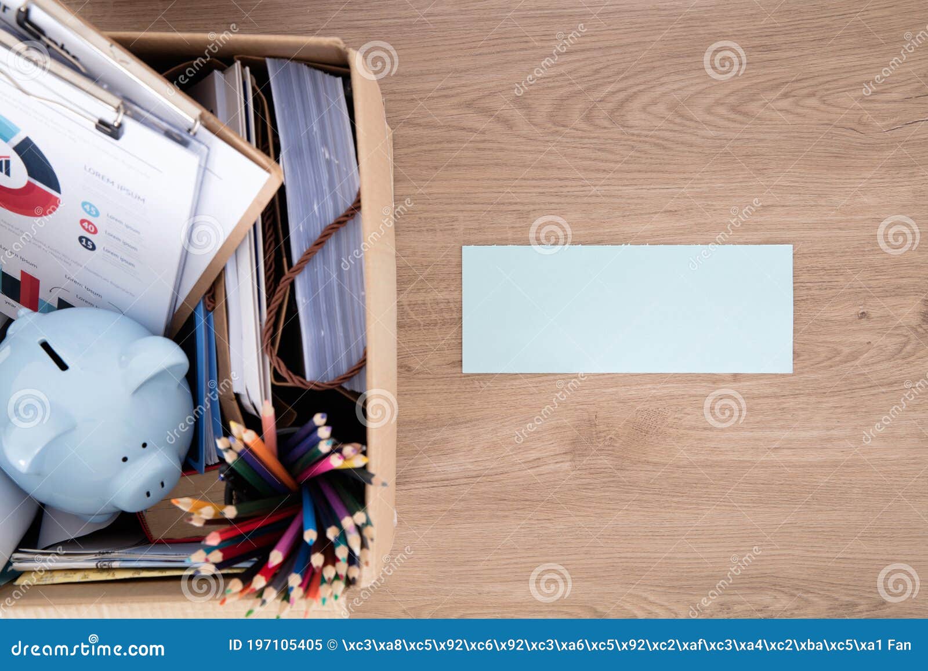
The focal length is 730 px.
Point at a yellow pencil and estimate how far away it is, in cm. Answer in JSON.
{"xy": [264, 454], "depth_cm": 49.2}
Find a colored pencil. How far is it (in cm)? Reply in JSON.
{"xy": [247, 526], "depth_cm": 50.2}
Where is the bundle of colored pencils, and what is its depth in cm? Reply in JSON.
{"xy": [287, 516], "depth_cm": 52.3}
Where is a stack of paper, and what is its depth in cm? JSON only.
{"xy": [248, 254], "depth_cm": 52.9}
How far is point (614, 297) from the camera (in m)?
0.679
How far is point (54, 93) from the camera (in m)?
0.468
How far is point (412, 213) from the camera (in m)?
0.679
